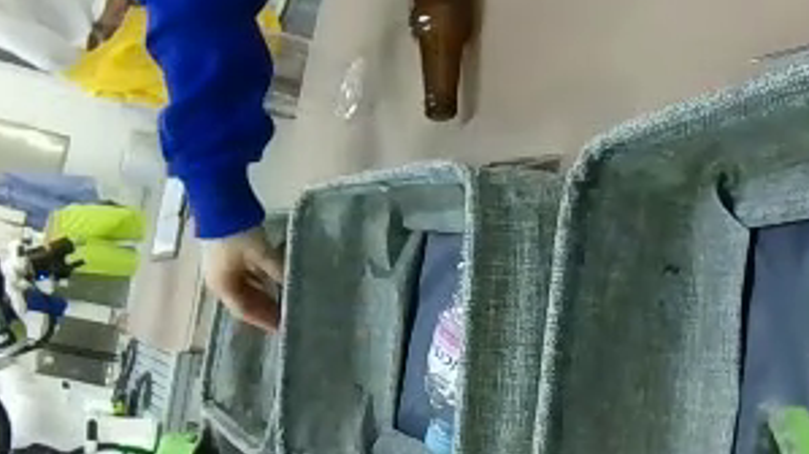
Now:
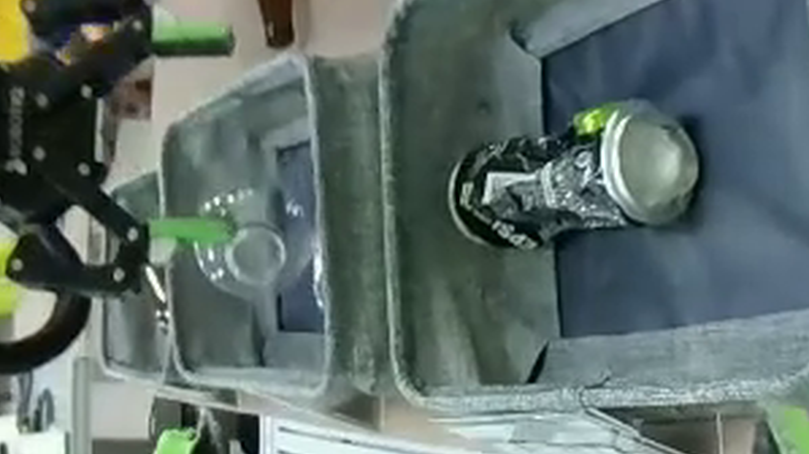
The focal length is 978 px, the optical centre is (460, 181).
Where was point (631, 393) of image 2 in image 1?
out of view
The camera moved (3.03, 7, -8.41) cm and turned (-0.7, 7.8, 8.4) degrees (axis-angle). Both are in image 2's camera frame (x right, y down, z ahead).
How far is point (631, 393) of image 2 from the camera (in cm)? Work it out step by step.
Match in image 1: out of view, so can't triangulate
Estimated depth ~ 34.8 cm
